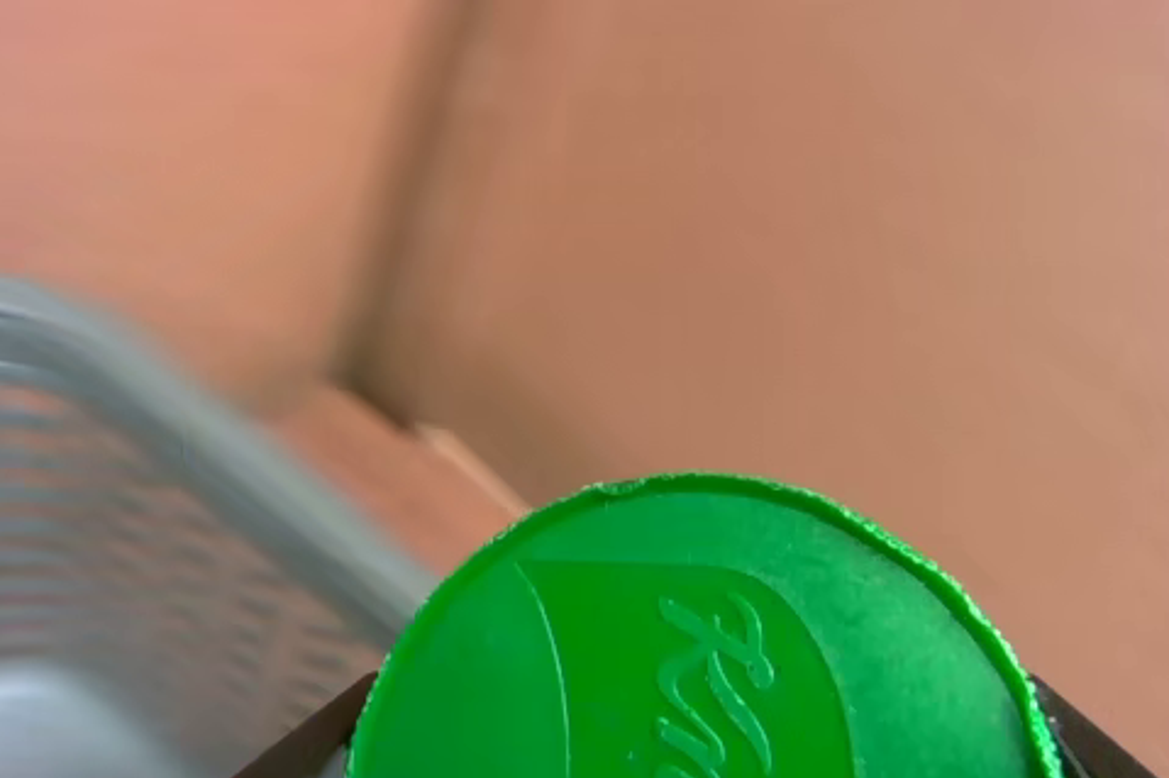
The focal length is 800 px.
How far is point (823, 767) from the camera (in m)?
0.066
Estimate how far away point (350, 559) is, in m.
0.295
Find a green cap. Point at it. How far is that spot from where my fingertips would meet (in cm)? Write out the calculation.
Where the fingertips would meet: pixel (644, 721), depth ~ 9.5 cm
Green cap: pixel (701, 693), depth ~ 6.9 cm
Ahead = object depth - fingertip depth = 6.9 - 9.5 = -2.6 cm
Right of the fingertips ~ 0.5 cm
Down from the fingertips ~ -1.2 cm
Distance = sqrt(ahead**2 + right**2 + down**2) = sqrt((-2.6)**2 + 0.5**2 + (-1.2)**2) = 2.9 cm
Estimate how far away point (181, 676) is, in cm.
38.7
